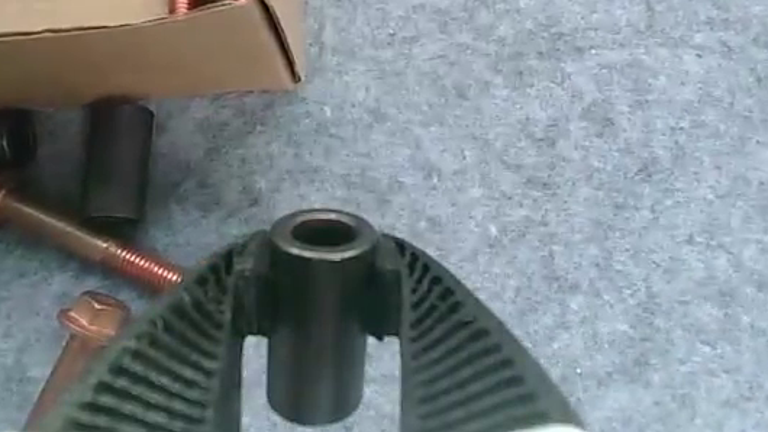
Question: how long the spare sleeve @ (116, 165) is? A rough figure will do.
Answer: Around 4 centimeters long.

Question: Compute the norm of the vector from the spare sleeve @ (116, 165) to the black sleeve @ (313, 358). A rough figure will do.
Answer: They're about 10 centimeters apart.

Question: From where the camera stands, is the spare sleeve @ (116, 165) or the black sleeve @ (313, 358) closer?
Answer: The black sleeve, it seems.

